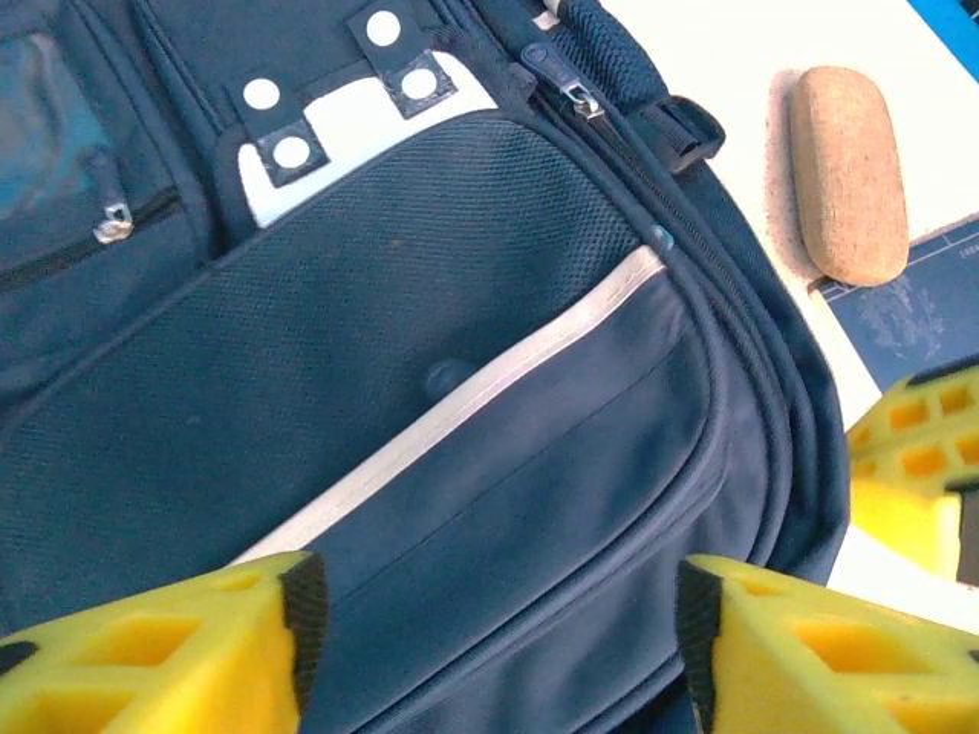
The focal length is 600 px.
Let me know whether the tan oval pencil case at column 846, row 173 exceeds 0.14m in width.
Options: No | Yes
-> No
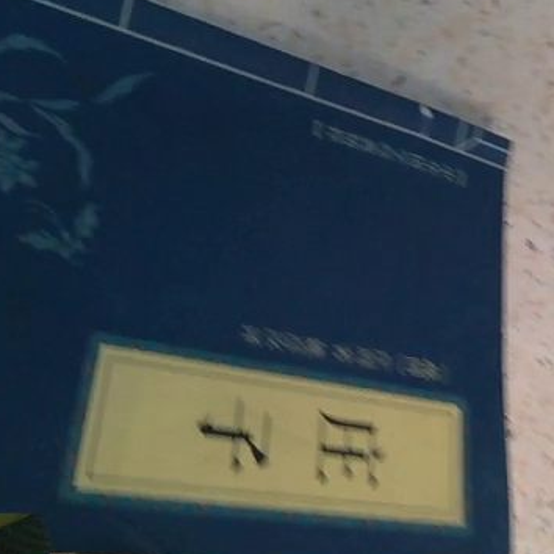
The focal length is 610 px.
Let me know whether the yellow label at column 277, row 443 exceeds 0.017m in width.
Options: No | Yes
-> Yes
